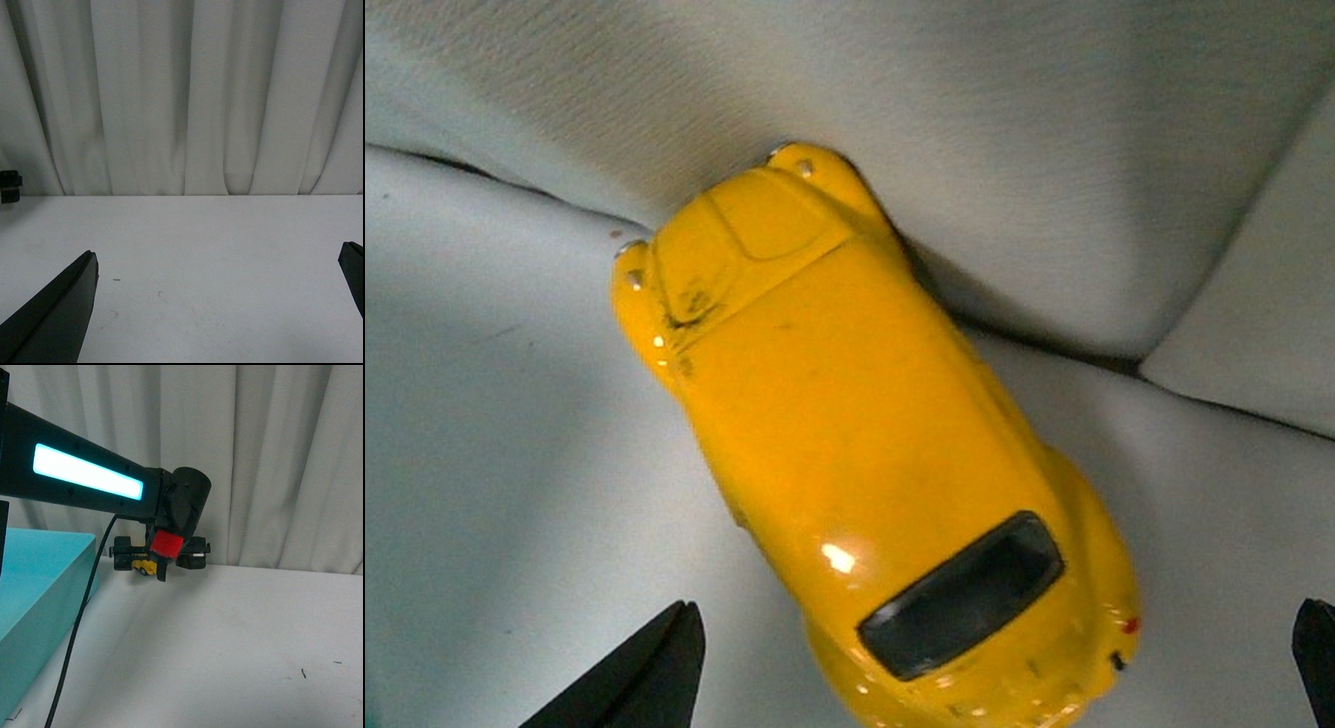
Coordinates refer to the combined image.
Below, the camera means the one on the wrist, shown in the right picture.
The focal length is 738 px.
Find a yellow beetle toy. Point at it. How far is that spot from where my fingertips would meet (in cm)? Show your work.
Where the fingertips would meet: pixel (984, 607), depth ≈ 10.2 cm
Yellow beetle toy: pixel (887, 498), depth ≈ 8.9 cm
Forward = object depth − fingertip depth = 8.9 − 10.2 = -1.3 cm
Right of the fingertips ≈ -1.3 cm
Down from the fingertips ≈ -1.6 cm
Distance = √(forward² + right² + down²) = √((-1.3)² + (-1.3)² + (-1.6)²) = 2.4 cm
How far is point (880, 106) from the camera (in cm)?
8.0
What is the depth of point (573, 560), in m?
0.14
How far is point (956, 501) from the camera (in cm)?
8.8
